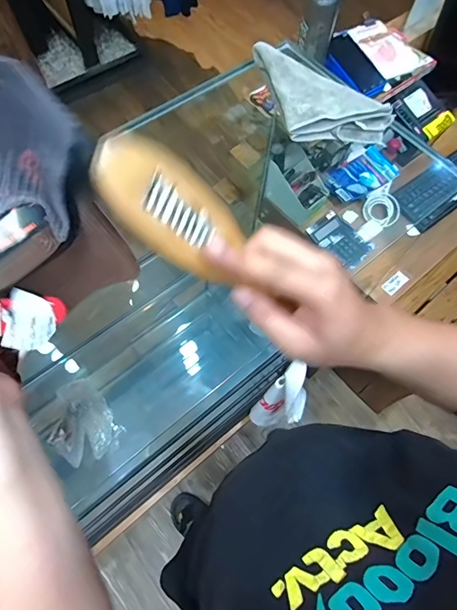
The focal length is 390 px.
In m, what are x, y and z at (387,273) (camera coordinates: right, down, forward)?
(0.421, -0.082, 1.021)

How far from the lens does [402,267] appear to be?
1059mm

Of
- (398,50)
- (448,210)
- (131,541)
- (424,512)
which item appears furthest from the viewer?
(131,541)

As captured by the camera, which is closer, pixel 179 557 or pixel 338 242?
pixel 179 557

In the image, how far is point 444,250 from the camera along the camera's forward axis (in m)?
1.109

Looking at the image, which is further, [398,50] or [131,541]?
[131,541]

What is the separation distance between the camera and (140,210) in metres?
0.219

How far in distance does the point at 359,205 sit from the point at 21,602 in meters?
1.053

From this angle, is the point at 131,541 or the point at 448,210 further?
the point at 131,541

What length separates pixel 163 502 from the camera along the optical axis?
1.473 m

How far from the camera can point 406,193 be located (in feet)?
3.516

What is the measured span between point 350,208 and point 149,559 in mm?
1402

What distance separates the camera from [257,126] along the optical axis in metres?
1.173

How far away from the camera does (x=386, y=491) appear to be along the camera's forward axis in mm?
321

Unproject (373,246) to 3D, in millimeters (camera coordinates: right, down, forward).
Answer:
(379, -154, 1011)

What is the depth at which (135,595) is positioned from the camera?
1397 mm

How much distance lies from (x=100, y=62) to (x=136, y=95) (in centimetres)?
32.9

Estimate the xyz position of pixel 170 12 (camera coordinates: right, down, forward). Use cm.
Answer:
(-34.2, -173.9, 229.4)

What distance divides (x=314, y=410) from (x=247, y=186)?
104.2cm

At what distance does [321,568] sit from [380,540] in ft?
0.166

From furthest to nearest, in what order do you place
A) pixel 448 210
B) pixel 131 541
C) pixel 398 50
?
pixel 131 541, pixel 448 210, pixel 398 50

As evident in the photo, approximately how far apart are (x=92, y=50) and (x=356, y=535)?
289.7cm

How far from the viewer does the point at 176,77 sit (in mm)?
2406
